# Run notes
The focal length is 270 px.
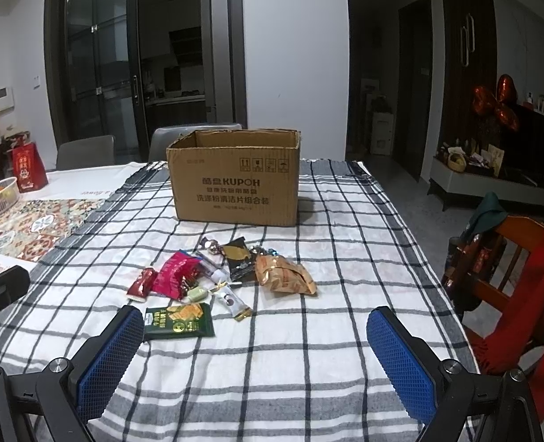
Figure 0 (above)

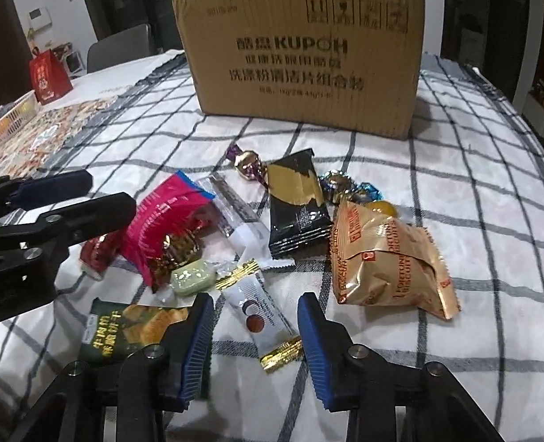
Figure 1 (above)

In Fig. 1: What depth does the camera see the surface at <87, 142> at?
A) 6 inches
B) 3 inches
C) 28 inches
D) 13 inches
D
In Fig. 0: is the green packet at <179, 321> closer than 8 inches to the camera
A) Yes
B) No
B
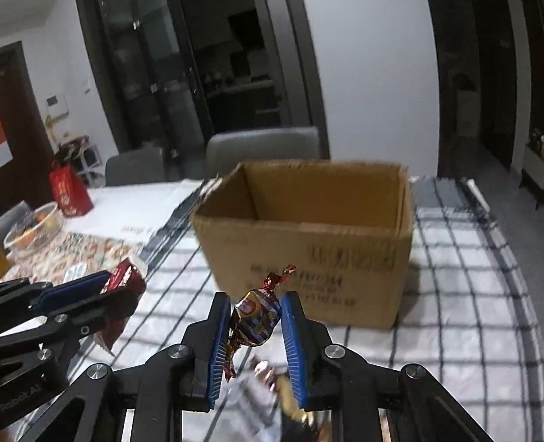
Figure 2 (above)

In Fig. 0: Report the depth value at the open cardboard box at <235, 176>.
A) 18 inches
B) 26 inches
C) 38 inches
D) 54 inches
A
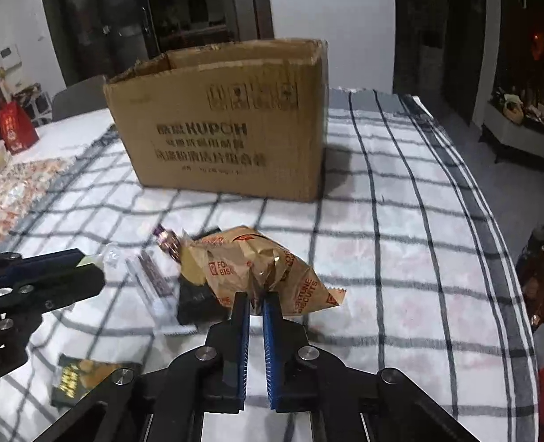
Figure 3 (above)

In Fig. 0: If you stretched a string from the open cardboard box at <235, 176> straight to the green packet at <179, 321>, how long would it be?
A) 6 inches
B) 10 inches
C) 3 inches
B
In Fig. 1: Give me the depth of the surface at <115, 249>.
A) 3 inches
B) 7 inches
B
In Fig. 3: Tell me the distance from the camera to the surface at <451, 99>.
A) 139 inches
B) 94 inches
B
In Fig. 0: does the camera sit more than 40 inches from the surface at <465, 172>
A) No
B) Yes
B
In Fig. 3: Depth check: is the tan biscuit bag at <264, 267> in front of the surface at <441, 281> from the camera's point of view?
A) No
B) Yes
B
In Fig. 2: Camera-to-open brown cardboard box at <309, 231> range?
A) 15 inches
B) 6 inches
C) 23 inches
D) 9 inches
D
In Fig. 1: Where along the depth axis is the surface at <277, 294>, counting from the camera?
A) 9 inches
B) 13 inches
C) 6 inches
C
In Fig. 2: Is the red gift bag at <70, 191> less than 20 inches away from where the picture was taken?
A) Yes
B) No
B
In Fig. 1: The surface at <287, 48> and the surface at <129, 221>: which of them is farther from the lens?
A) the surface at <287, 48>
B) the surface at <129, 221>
A
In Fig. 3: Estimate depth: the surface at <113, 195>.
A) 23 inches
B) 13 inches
B
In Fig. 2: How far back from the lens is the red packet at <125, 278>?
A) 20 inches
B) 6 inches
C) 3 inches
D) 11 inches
B
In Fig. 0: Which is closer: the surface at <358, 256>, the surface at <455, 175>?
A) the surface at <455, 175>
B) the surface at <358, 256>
B
